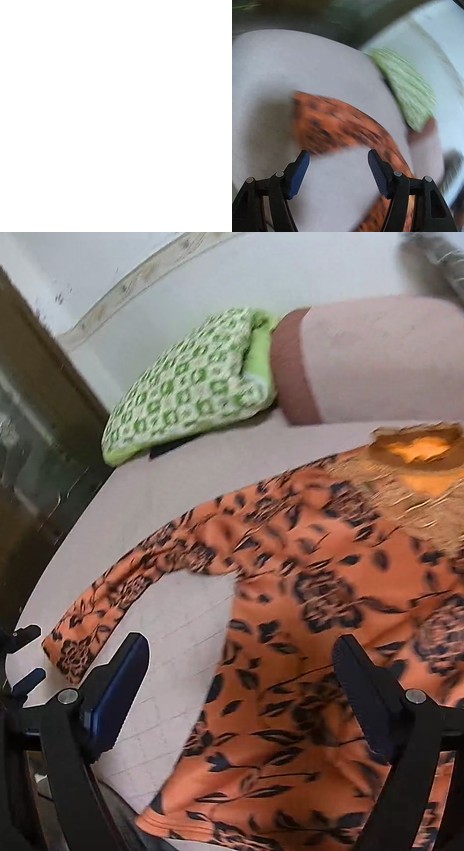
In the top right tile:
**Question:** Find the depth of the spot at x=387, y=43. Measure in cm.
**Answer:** 79.1 cm

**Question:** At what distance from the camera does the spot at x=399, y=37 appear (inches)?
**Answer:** 28.1 in

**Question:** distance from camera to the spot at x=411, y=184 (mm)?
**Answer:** 66 mm

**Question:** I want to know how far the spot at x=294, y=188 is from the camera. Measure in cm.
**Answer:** 6.4 cm

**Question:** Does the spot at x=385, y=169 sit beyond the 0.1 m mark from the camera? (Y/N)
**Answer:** N

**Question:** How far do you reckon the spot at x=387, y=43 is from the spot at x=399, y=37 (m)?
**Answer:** 0.136 m

